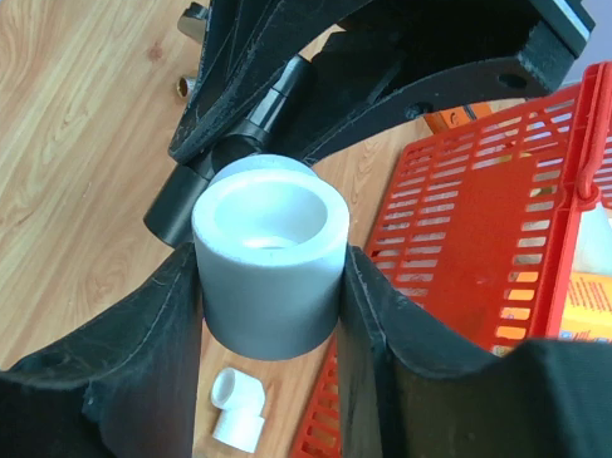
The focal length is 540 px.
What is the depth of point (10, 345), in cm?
36.8
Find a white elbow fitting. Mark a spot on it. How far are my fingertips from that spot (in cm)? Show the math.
Where the fingertips would meet: at (245, 264), depth ≈ 14.9 cm
White elbow fitting: at (270, 217), depth ≈ 12.5 cm
Ahead = object depth - fingertip depth = 12.5 - 14.9 = -2.4 cm
Right of the fingertips ≈ 0.7 cm
Down from the fingertips ≈ -1.4 cm
Total distance = sqrt(ahead^2 + right^2 + down^2) = sqrt((-2.4)^2 + 0.7^2 + (-1.4)^2) = 2.9 cm
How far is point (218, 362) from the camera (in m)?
0.47
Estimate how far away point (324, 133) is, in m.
0.19
